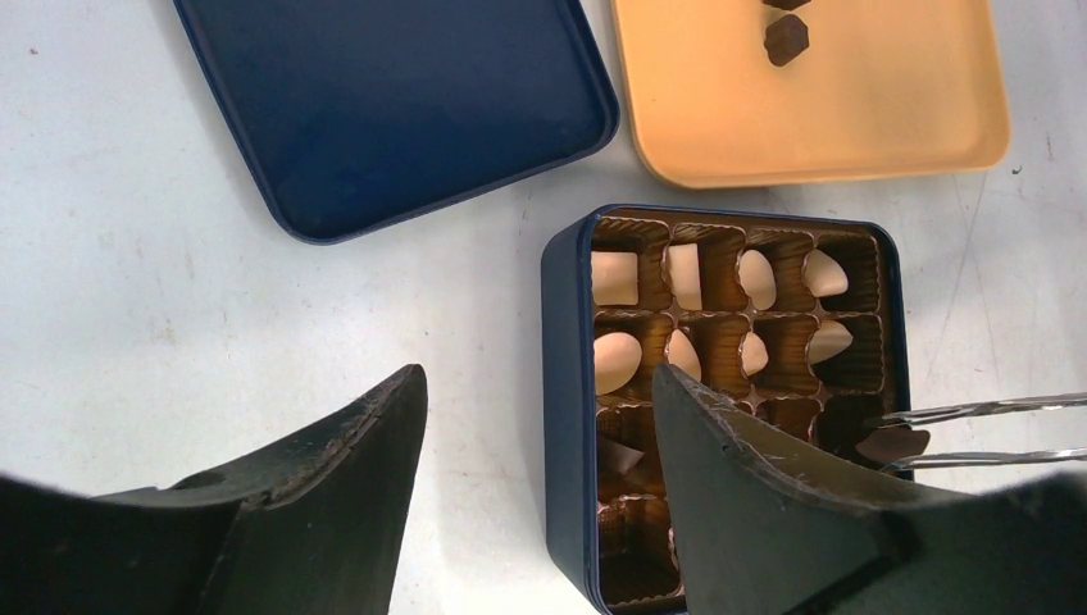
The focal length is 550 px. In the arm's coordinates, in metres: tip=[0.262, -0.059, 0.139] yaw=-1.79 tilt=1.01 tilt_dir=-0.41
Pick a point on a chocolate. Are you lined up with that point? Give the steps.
Chocolate: at (786, 32)
Spot straight below the gripper: (464, 370)
Offset right in the image ≈ 0.194 m
Offset up in the image ≈ 0.207 m
Image right, in the arm's axes = (cos(yaw), sin(yaw)) = (cos(-1.79), sin(-1.79)) = (-0.217, -0.976)
Image up, in the arm's axes = (-sin(yaw), cos(yaw)) = (0.976, -0.217)
Move = offset right × image right + offset up × image up = 0.194 × (-0.217, -0.976) + 0.207 × (0.976, -0.217) = (0.160, -0.234) m
Goal = tip + move = (0.262, -0.059) + (0.160, -0.234) = (0.422, -0.293) m
Length of the move = √(0.160² + (-0.234)²) = 0.283 m
Lined up (within 0.02 m)? 0.283 ≥ 0.02, so no
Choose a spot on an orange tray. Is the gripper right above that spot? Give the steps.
Orange tray: at (885, 105)
Spot straight below the gripper: (464, 370)
Offset right in the image ≈ 0.288 m
Offset up in the image ≈ 0.180 m
Image right, in the arm's axes = (cos(yaw), sin(yaw)) = (cos(-1.79), sin(-1.79)) = (-0.217, -0.976)
Image up, in the arm's axes = (-sin(yaw), cos(yaw)) = (0.976, -0.217)
Move = offset right × image right + offset up × image up = 0.288 × (-0.217, -0.976) + 0.180 × (0.976, -0.217) = (0.113, -0.320) m
Goal = tip + move = (0.262, -0.059) + (0.113, -0.320) = (0.375, -0.379) m
Length of the move = √(0.113² + (-0.320)²) = 0.339 m
Lined up (within 0.02 m)? 0.339 ≥ 0.02, so no
